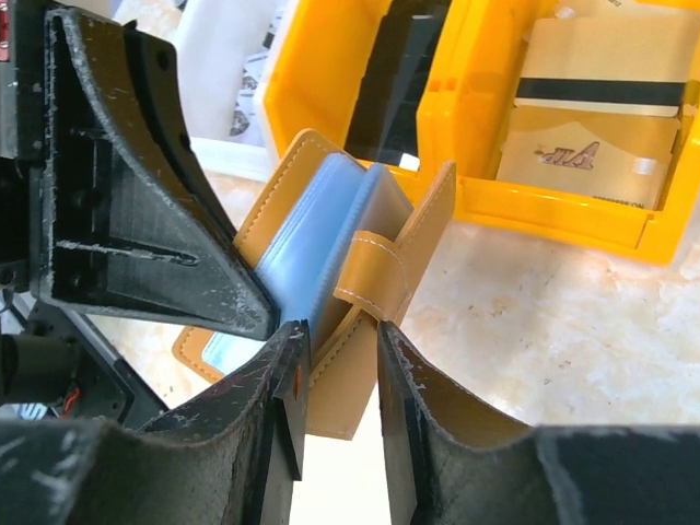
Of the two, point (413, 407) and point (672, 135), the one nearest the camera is point (413, 407).
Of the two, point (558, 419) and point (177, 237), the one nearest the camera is point (177, 237).
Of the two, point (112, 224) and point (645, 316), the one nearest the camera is point (112, 224).
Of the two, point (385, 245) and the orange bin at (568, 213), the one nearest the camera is point (385, 245).
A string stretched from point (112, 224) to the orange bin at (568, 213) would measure 8.2 in.
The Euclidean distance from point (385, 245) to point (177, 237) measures 2.9 in.
